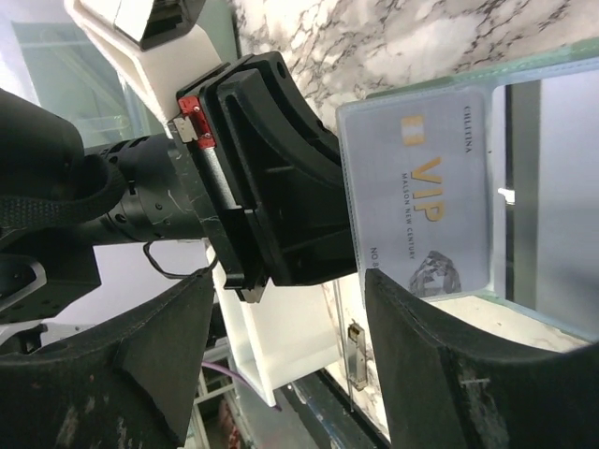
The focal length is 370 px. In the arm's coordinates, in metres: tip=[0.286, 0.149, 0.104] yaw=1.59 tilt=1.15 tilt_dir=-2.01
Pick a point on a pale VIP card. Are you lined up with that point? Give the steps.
Pale VIP card: pixel (415, 158)
Spot straight below the gripper: (441, 230)
Offset right in the picture: about 0.012 m (as if seen from straight overhead; perspective puts the point's pixel left of the landing spot)
Offset up in the picture: about 0.044 m
Picture right, in the arm's axes = (cos(yaw), sin(yaw)) = (cos(1.59), sin(1.59)) = (-0.019, 1.000)
Picture up, in the arm's axes = (-sin(yaw), cos(yaw)) = (-1.000, -0.019)
Move = offset right * picture right + offset up * picture up = 0.012 * (-0.019, 1.000) + 0.044 * (-1.000, -0.019) = (-0.044, 0.011) m
Goal = tip + move = (0.286, 0.149) + (-0.044, 0.011) = (0.242, 0.160) m
Distance to move = sqrt((-0.044)^2 + 0.011^2) = 0.045 m
Lined up (within 0.02 m)? 0.045 >= 0.02, so no
